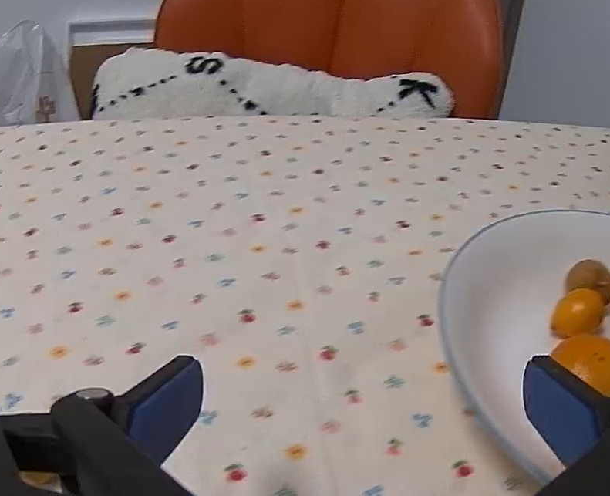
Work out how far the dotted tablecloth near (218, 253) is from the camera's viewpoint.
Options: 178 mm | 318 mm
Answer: 318 mm
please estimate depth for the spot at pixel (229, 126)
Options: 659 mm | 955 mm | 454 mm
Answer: 454 mm
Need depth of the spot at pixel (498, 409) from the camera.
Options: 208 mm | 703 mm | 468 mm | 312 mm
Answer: 208 mm
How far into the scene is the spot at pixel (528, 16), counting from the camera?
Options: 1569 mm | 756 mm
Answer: 1569 mm
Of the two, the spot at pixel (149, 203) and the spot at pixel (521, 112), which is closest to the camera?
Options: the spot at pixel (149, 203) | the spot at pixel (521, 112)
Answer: the spot at pixel (149, 203)
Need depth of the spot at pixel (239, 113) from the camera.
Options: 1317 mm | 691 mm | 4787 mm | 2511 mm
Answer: 691 mm
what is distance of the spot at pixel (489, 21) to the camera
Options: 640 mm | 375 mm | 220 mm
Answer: 640 mm
